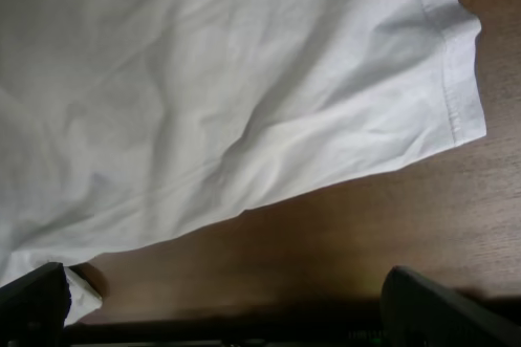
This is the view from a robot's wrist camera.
Going 4 inches along the direction the fingers point: short of the white cloth at (129, 102) still? Yes.
Relative to the gripper, is the white cloth at (129, 102) on the left? Yes.
